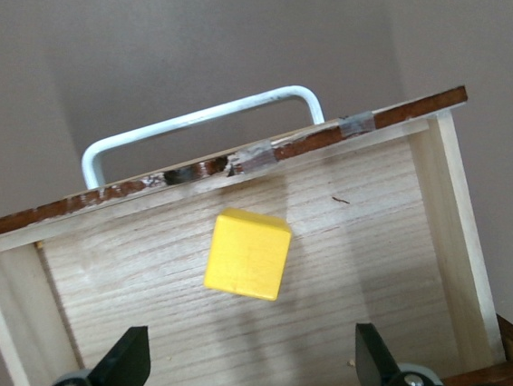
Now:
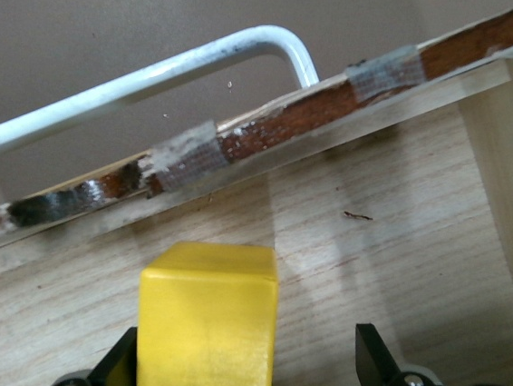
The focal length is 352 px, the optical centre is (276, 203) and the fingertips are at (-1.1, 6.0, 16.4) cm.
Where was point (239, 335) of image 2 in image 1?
[265, 259]
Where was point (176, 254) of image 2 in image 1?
[232, 212]
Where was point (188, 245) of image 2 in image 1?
[234, 210]
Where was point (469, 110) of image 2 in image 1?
[412, 141]
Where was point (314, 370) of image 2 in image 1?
[306, 297]
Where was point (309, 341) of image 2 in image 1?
[304, 278]
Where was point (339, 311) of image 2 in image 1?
[324, 260]
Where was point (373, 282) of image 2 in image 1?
[347, 243]
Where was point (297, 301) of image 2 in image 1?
[298, 252]
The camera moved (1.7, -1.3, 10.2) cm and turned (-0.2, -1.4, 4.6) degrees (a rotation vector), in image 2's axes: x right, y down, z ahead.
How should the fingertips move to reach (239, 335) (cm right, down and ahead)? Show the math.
Same point in image 1: (265, 259)
Lens distortion: small
With the camera's turn undone = (265, 259) rotated by (0.2, 1.4, -4.6) degrees = (278, 258)
Shift in y = 258 − 335 = -77 px
Pixels from centre = 258 − 203 = 55 px
Depth = (focal length × move down − pixels from centre × move ahead) / shift = (352 × (-1.3) − 55 × 10.2) / (-77) = (-457.6 − 561) / (-77) = -1018.6 / (-77) = 13.2 cm
Right of the camera = (x − centre x) × depth / focal length = (239 − 276) × 13.2 / 352 = -1.4 cm
Down from the camera = (y − centre y) × depth / focal length = (335 − 203) × 13.2 / 352 = 4.9 cm
From the fingertips = (right, down, depth) − fingertips = (-1.4, 4.9, 13.2) − (-1.1, 6.0, 16.4) = (-0.3, -1.1, -3.2) cm
Is that point where the fingertips would close? maybe
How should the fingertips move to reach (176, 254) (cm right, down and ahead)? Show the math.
Same point in image 1: (232, 212)
Lens distortion: small
With the camera's turn undone = (232, 212) rotated by (0.2, 1.4, -4.6) degrees = (242, 214)
Shift in x = 242 − 176 = 66 px
Pixels from centre = 242 − 276 = -34 px
Depth = (focal length × move right − pixels from centre × move ahead) / shift = (352 × 1.7 − (-34) × 10.2) / 66 = (598.4 − (-346.8)) / 66 = 945.2 / 66 = 14.3 cm
Right of the camera = (x − centre x) × depth / focal length = (176 − 276) × 14.3 / 352 = -4.1 cm
Down from the camera = (y − centre y) × depth / focal length = (254 − 203) × 14.3 / 352 = 2.1 cm
From the fingertips = (right, down, depth) − fingertips = (-4.1, 2.1, 14.3) − (-1.1, 6.0, 16.4) = (-3.0, -3.9, -2.1) cm
Is that point where the fingertips would close? no
